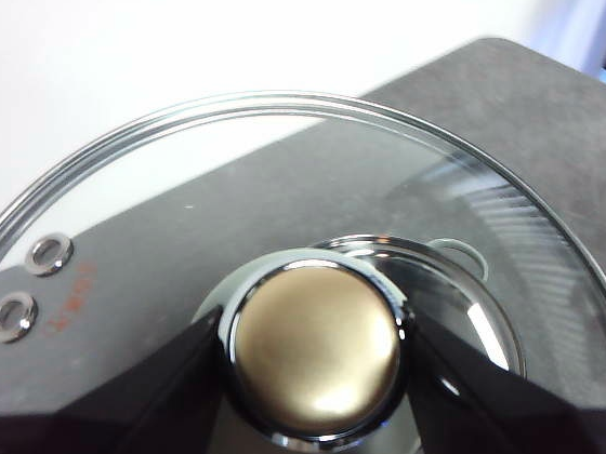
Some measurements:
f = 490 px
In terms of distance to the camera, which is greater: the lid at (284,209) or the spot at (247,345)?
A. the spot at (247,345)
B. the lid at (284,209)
B. the lid at (284,209)
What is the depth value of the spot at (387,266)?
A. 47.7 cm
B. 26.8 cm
A. 47.7 cm
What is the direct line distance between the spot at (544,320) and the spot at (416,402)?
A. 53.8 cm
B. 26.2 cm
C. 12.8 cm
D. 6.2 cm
A. 53.8 cm
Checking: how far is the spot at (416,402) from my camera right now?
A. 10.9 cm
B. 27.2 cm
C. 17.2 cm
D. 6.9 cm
A. 10.9 cm
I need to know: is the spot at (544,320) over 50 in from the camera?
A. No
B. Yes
A. No
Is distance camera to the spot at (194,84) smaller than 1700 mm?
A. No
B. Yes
B. Yes
